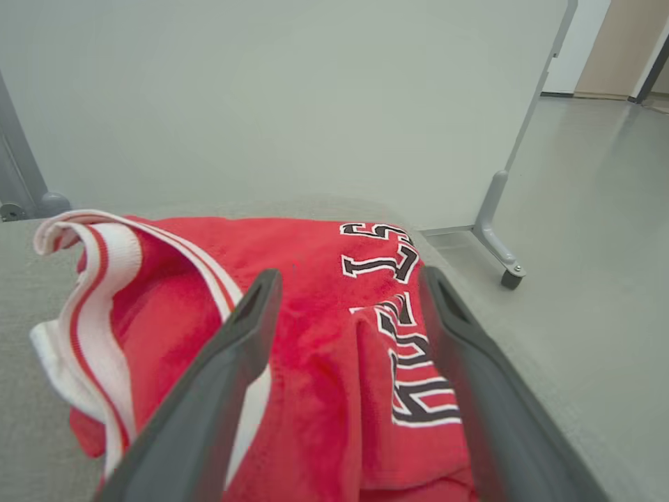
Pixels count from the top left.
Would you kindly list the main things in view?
There is a red garment with white trim and lettering on a grey surface, two dark gripper fingers, a pale panel on a wheeled stand, and a grey floor.

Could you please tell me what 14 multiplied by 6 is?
It is 84.

Which one is closer to the lens, the spot at (465,381) or the spot at (136,20), in this image? Answer in a sentence.
The spot at (465,381) is in front.

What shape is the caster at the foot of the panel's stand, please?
Small and round, like a wheel.

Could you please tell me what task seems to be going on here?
The gripper seems to be handling or about to pick up a piece of clothing, perhaps to fold it.

Quick one: the spot at (58,17) or the spot at (203,444), which is farther out from the camera? Answer in a sentence.
I think the spot at (58,17).

How far away does the spot at (138,79) sit from the point where this was shot? Answer in a sentence.
The depth is 521 mm.

Of the two, the spot at (467,366) and the pale partition panel at pixel (274,90), which is closest to the camera? Answer in a sentence.
The spot at (467,366) is closer to the camera.

